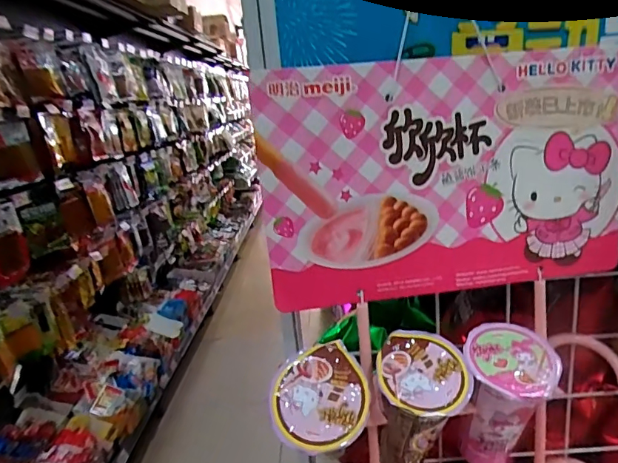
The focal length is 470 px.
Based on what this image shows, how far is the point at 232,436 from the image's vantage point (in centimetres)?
218.5

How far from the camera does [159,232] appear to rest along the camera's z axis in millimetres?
2828

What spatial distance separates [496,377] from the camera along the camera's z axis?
0.306 meters

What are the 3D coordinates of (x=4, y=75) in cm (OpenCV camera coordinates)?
(-98.3, -50.8, 161.3)

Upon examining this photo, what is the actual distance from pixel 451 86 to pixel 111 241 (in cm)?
221.3

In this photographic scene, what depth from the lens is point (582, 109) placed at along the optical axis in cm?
30.0

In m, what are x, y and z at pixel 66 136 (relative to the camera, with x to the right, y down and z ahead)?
(-0.962, -0.380, 1.963)

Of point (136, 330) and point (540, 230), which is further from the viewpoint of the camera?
point (136, 330)

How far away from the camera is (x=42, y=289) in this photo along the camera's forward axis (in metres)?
1.866

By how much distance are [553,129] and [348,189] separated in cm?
14.5

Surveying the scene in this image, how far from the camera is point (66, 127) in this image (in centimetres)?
196.4

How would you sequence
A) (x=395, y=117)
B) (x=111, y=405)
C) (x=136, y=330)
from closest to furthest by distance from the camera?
(x=395, y=117), (x=111, y=405), (x=136, y=330)

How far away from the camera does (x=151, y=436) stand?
2.224 meters

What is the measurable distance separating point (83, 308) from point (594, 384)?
6.949 feet

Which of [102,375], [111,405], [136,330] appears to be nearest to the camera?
[111,405]

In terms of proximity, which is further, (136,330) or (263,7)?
(136,330)

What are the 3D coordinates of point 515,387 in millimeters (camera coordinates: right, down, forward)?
(137, 104, 299)

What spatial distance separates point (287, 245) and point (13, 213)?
5.276ft

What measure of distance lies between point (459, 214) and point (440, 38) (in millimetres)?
118

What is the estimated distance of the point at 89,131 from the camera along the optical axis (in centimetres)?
212.7

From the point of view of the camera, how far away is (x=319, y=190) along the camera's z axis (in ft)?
1.000

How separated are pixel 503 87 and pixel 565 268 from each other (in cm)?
13.7
